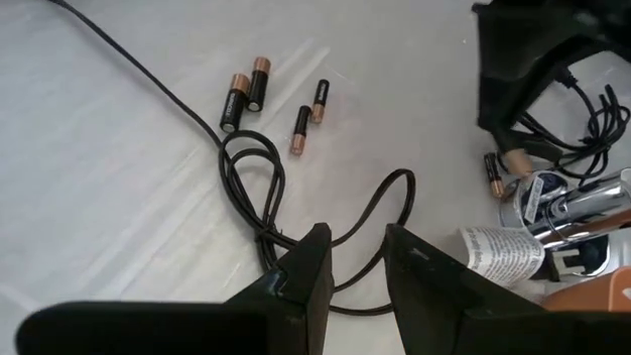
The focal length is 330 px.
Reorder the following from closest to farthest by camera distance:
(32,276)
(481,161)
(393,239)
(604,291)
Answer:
(393,239)
(32,276)
(604,291)
(481,161)

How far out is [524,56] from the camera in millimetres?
186

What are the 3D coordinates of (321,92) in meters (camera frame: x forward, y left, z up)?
(0.270, -0.005, 0.070)

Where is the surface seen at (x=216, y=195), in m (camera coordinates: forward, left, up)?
(0.205, 0.062, -0.011)

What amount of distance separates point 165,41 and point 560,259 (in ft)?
1.142

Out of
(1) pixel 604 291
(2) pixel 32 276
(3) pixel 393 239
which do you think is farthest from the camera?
(1) pixel 604 291

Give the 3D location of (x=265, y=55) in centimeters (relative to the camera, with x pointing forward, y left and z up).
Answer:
(27.9, 4.3, 10.3)

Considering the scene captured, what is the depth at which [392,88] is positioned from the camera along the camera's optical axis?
12.28 inches

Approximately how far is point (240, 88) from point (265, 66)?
0.117 feet

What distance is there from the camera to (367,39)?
33.5 centimetres

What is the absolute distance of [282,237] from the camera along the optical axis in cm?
19.4

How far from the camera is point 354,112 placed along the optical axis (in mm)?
281

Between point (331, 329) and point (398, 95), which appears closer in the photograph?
point (331, 329)

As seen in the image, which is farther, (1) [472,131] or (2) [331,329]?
(1) [472,131]

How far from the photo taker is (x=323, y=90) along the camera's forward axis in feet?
0.889

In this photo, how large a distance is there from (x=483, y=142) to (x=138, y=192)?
29.7 centimetres

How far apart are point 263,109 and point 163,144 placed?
7.7cm

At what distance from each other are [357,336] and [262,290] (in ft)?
0.505

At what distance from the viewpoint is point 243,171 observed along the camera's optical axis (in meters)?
0.218

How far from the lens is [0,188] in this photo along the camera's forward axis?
0.557 feet

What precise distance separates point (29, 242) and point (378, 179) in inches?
8.48

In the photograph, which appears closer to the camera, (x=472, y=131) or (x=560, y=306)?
(x=560, y=306)

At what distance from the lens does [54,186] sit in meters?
0.178
